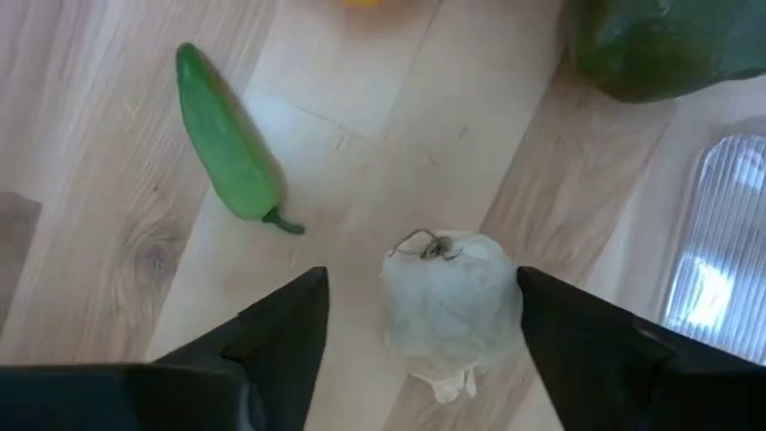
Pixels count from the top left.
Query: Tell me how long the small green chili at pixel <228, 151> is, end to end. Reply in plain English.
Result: End to end, the small green chili at pixel <228, 151> spans about 2.3 inches.
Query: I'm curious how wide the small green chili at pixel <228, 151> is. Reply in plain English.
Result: A grasp on the small green chili at pixel <228, 151> requires a jaw opening of about 0.8 inches.
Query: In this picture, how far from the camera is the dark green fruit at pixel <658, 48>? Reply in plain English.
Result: The depth of the dark green fruit at pixel <658, 48> is 3.5 inches.
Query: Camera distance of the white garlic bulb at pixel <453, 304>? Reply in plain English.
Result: Looking through the camera, the white garlic bulb at pixel <453, 304> is about 3.9 inches away.
